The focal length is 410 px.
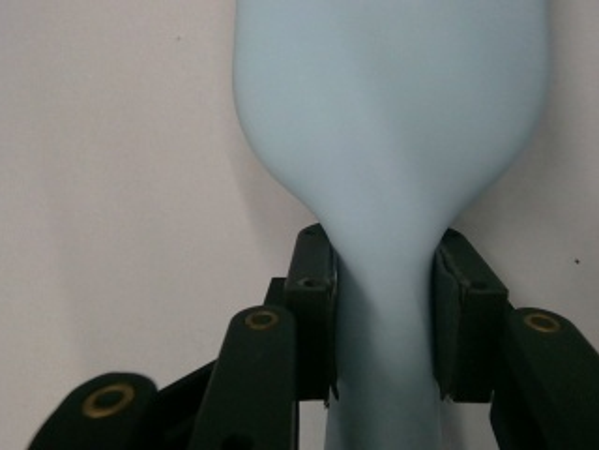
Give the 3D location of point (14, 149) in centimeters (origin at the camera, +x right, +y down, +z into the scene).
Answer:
(-9.8, -2.6, 14.9)

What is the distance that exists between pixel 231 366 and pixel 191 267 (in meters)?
0.07

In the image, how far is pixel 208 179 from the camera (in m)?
0.13

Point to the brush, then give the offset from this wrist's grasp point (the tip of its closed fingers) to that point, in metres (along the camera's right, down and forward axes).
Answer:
(390, 92), offset (-0.003, -0.029, -0.042)

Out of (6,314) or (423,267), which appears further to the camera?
(6,314)

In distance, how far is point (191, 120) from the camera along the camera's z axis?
0.14m

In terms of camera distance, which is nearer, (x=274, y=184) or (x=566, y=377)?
(x=566, y=377)

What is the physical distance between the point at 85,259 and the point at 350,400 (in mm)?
98

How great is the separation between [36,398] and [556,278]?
15.7 cm

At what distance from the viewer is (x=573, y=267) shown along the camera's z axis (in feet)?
0.35

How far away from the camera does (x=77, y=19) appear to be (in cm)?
15.4

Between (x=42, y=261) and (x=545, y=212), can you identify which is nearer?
(x=545, y=212)

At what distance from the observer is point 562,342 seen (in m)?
0.06

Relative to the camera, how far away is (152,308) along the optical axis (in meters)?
0.13

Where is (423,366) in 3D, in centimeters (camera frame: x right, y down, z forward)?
(2.5, 2.8, 7.8)

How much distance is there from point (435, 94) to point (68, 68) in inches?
5.41

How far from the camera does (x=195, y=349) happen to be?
123 mm

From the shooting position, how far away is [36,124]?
0.15 metres
